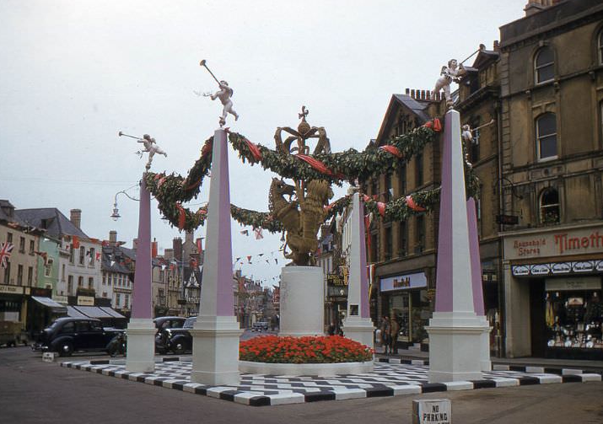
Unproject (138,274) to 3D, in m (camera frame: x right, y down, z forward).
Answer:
(-4.74, 1.82, 19.41)

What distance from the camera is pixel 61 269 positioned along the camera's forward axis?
62.3 meters

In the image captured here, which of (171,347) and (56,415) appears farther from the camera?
(171,347)

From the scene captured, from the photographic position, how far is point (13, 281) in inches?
2077

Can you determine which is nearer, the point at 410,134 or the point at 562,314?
the point at 410,134

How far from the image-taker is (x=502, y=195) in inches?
1160

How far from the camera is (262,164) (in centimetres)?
1702

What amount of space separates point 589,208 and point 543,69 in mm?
6503

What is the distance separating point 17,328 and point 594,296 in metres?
33.2

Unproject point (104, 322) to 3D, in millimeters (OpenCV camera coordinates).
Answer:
(-14701, 8228, 49687)

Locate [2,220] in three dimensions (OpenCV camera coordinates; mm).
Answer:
(-22818, 641, 50898)

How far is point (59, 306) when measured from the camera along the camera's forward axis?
56.1 meters

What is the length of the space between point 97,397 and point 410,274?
95.3 ft

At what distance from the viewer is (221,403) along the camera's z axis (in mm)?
11844

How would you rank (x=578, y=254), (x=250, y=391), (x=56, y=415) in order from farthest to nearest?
1. (x=578, y=254)
2. (x=250, y=391)
3. (x=56, y=415)

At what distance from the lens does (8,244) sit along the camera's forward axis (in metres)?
45.4

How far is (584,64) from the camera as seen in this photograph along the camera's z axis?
2642 centimetres

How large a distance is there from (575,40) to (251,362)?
62.3ft

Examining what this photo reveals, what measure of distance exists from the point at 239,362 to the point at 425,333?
66.4ft

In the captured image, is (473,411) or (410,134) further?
(410,134)

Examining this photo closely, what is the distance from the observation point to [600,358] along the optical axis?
2526 cm

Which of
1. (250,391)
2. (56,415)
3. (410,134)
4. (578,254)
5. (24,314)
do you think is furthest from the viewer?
(24,314)

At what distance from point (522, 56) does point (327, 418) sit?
23386mm
